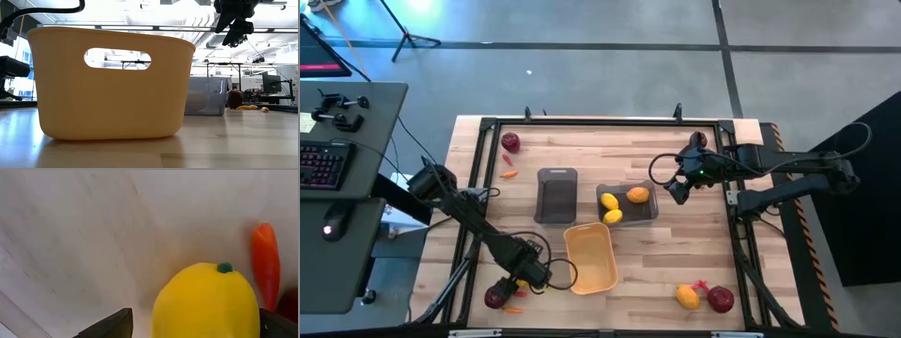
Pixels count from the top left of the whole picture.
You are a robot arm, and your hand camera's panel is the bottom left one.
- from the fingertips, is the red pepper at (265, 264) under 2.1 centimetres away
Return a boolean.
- false
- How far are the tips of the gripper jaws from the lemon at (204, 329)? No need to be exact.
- 1 inch
